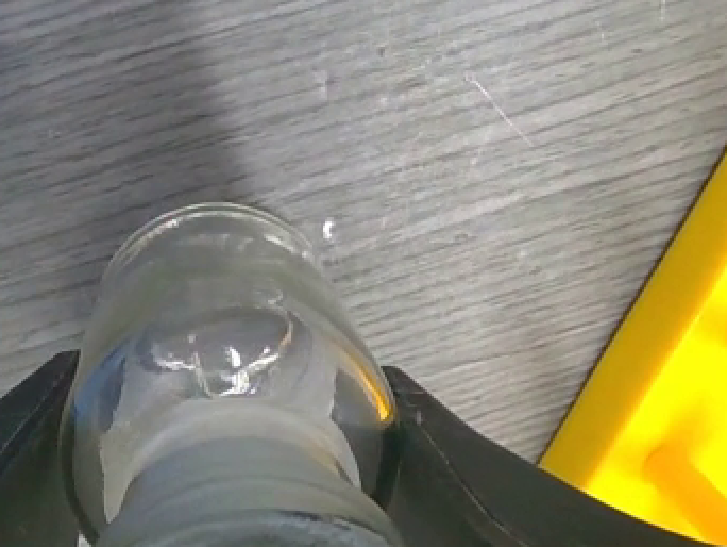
Question: What is the distance between the camera and the surface at x=553, y=186? Tell me briefly.
Answer: The distance from the camera to the surface at x=553, y=186 is 16.6 centimetres.

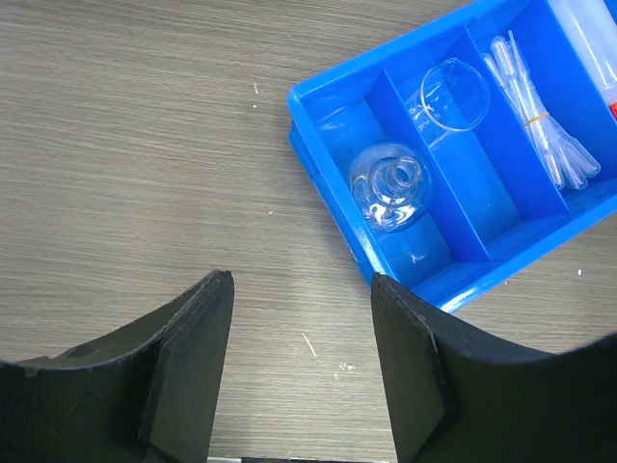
Question: What is the distance between the camera and the surface at x=517, y=225? Tell me briefly.
Answer: The distance from the camera to the surface at x=517, y=225 is 36.7 centimetres.

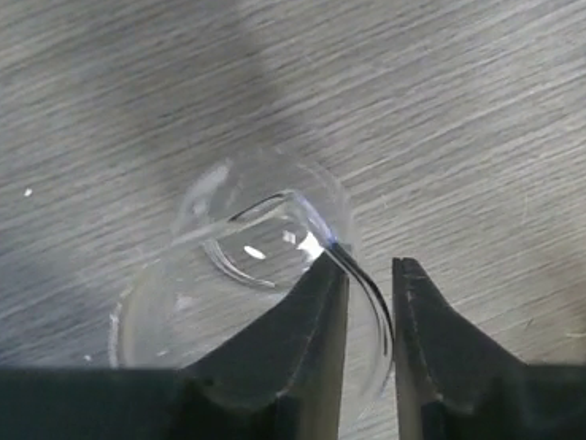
Question: What is the distance between the camera and the surface at x=464, y=237? Tell me briefly.
Answer: The distance from the camera to the surface at x=464, y=237 is 19.6 centimetres.

